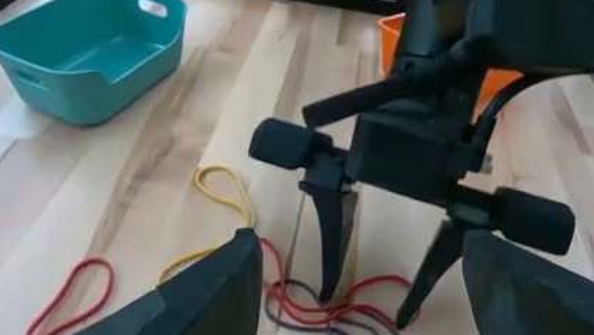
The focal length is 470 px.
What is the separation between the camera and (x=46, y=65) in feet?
1.425

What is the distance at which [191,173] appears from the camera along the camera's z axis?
369 millimetres

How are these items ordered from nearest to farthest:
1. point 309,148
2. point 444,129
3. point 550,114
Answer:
point 444,129, point 309,148, point 550,114

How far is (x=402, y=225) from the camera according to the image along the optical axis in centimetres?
35.0

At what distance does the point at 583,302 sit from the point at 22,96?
0.430 meters

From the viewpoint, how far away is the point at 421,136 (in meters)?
0.212

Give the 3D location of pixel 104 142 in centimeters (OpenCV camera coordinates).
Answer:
(-15.5, -2.0, 38.5)

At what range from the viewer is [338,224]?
0.279 meters

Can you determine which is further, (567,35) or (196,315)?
(567,35)

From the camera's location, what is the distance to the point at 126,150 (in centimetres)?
38.1

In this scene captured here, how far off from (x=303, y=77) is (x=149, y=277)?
261 millimetres

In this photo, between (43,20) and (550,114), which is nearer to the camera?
(43,20)

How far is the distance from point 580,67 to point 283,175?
23.8 cm

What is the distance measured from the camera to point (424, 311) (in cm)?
29.9

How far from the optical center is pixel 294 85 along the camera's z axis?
1.533 ft

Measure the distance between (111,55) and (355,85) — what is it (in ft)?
0.804

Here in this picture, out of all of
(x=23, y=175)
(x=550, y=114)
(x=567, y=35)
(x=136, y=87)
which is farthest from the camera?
(x=550, y=114)

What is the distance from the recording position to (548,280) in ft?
0.248

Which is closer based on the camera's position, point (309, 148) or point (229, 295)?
point (229, 295)

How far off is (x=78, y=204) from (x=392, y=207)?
0.231 metres

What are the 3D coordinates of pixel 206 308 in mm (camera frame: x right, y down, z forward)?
(-13, 21, 70)

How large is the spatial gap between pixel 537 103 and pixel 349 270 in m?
0.315

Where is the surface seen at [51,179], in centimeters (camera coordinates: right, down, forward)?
(-18.0, 0.9, 35.2)
